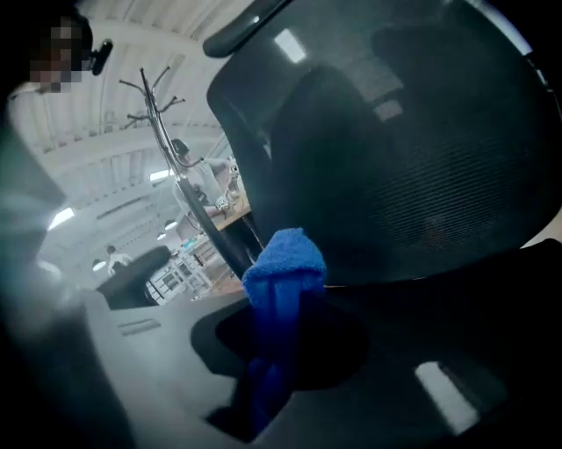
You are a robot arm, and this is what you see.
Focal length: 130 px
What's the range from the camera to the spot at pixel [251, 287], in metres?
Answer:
0.078 m
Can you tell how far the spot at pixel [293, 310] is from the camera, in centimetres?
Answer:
7.7 cm
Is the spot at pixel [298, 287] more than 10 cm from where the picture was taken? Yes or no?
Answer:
no
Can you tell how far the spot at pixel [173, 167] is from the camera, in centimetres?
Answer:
42.6 cm
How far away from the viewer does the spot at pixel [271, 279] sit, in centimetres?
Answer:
7.9 cm
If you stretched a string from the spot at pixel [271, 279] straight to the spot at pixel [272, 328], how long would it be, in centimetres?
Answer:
3.6 cm
